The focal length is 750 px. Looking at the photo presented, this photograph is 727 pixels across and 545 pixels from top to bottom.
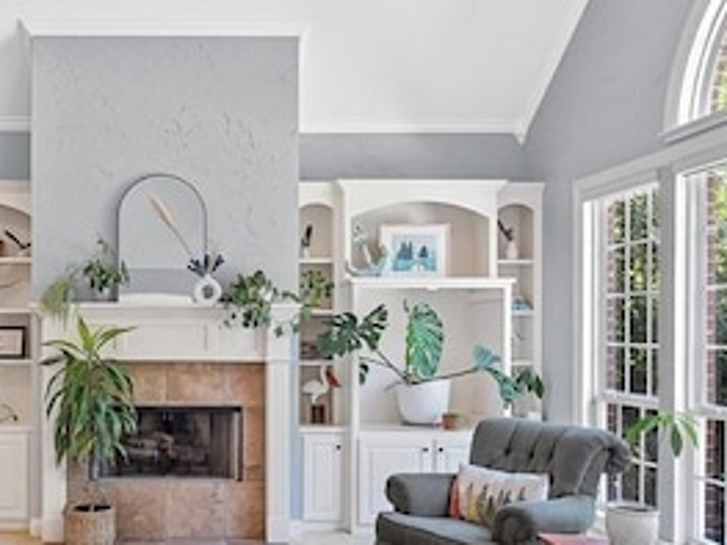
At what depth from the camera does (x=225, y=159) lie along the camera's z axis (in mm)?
4797

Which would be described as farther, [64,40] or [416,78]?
[416,78]

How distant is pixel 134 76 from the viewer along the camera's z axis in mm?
4672

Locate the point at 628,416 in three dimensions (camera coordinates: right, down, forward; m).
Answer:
(1.48, 0.87, 4.96)

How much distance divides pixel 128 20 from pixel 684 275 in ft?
11.3

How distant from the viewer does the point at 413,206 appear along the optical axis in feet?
18.7

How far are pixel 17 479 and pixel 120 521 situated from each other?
0.76 meters

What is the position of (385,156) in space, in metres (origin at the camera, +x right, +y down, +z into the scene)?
(0.09, -0.83, 5.72)

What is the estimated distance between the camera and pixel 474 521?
378cm

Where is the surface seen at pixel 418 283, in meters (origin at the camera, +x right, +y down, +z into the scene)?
(0.30, 0.08, 5.21)

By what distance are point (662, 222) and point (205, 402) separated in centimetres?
273

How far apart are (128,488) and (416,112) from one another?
10.8ft

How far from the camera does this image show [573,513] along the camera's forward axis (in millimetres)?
3622

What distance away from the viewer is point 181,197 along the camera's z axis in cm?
469

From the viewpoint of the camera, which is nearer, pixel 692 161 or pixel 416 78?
pixel 692 161

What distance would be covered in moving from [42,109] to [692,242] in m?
3.72

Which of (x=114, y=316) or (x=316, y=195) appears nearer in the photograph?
(x=114, y=316)

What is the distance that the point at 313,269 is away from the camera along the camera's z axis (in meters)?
5.41

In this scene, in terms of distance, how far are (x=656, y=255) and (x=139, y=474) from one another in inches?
129

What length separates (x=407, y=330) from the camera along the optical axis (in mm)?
5383

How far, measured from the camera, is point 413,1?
197 inches
